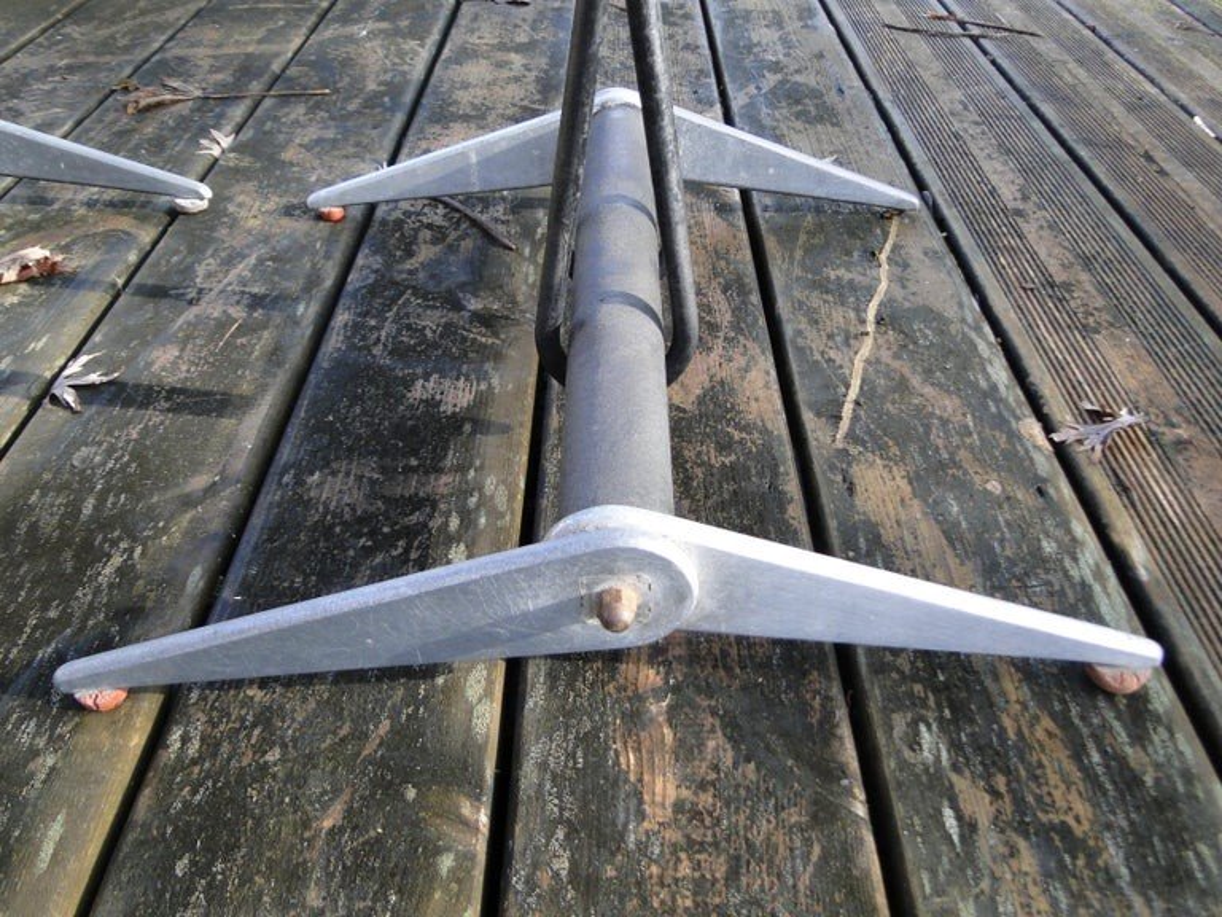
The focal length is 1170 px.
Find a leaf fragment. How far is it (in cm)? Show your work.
Position in the image: (1097, 429)
Opposite edges: (1054, 441), (1143, 414)
Size in pixels = sqrt((1143 - 1054)**2 + (441 - 414)**2) = 93 px
True size ~ 5.6 cm
Distance = focal length * true size / size in pixels = 1170 * 5.6 / 93 = 70.5 cm
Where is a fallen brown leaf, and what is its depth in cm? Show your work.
Position in the image: (191, 93)
Opposite edges: (116, 89), (330, 91)
Size in pixels = sqrt((330 - 116)**2 + (91 - 89)**2) = 214 px
True size ~ 18.6 cm
Distance = focal length * true size / size in pixels = 1170 * 18.6 / 214 = 101.7 cm
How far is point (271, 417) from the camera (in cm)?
69.8
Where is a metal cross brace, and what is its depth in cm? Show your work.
Position in the image: (613, 472)
Opposite edges: (56, 678), (1146, 639)
Size in pixels = sqrt((1146 - 56)**2 + (678 - 639)**2) = 1091 px
True size ~ 50.1 cm
Distance = focal length * true size / size in pixels = 1170 * 50.1 / 1091 = 53.7 cm
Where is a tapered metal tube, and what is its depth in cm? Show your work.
Position in the image: (618, 331)
Opposite edges: (614, 503), (618, 105)
Size in pixels = sqrt((618 - 614)**2 + (503 - 105)**2) = 398 px
True size ~ 20.5 cm
Distance = focal length * true size / size in pixels = 1170 * 20.5 / 398 = 60.3 cm
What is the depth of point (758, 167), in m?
0.858
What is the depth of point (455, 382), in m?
0.721
